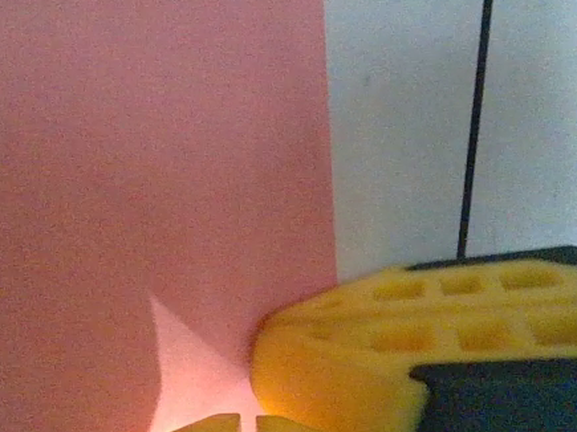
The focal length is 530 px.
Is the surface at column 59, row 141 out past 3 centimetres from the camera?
yes

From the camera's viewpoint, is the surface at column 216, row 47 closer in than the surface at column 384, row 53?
yes

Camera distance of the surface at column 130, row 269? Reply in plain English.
The scene depth at the surface at column 130, row 269 is 9 centimetres.

